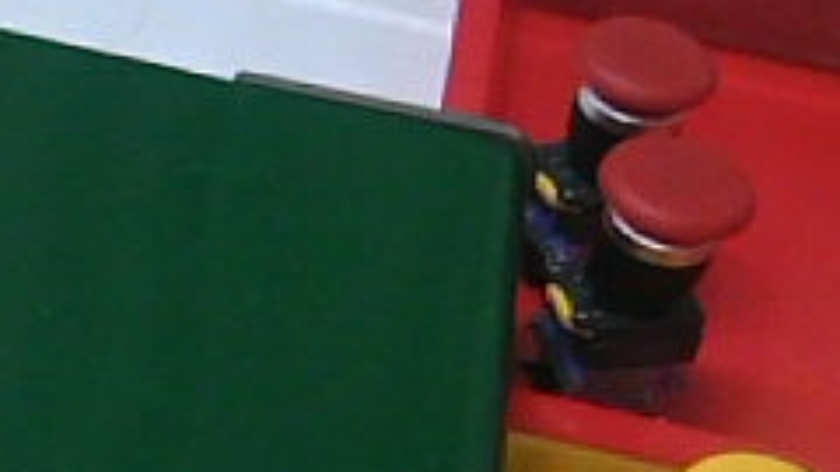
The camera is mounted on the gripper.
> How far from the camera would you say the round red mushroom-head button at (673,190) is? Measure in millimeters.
416
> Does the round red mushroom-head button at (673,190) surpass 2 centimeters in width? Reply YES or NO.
YES.
